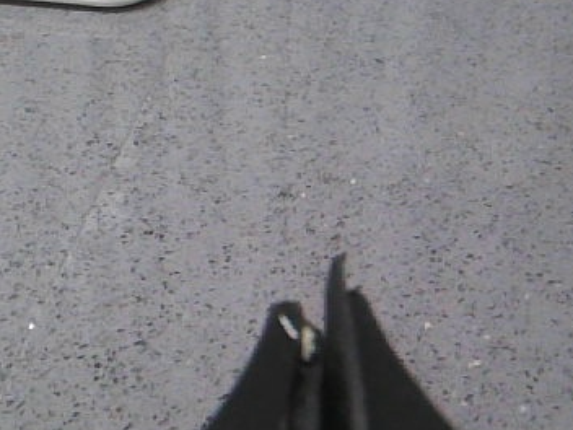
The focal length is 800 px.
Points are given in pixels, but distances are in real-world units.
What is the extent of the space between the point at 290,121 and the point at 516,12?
196mm

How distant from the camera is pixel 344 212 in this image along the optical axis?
0.357 metres

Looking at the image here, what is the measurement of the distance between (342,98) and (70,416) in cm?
22.2

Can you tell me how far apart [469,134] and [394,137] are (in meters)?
0.039

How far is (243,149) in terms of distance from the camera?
39.2 centimetres

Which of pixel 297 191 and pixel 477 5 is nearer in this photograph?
pixel 297 191

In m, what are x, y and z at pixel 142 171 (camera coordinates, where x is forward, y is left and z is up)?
(0.377, 0.067, 0.020)

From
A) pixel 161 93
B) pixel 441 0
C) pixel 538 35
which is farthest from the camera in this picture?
pixel 441 0

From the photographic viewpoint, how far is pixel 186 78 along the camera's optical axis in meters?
0.440

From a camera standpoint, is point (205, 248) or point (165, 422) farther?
point (205, 248)

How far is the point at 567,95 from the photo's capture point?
43.4cm

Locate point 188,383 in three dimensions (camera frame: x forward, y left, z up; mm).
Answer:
(287, 34, -58)

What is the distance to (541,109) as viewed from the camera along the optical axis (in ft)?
1.385

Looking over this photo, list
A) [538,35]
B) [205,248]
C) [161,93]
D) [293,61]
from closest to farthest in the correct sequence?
[205,248] < [161,93] < [293,61] < [538,35]

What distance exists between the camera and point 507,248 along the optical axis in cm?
34.1

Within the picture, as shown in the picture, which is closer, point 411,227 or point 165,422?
point 165,422

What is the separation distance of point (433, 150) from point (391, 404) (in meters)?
0.318

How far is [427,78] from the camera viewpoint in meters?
0.445

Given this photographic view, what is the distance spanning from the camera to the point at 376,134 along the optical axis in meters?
0.403

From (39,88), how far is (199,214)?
13.5 centimetres

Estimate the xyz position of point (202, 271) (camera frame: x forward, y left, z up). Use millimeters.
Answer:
(328, 34, -22)

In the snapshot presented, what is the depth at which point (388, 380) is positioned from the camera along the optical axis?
9.0 cm

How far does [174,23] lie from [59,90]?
0.094 m
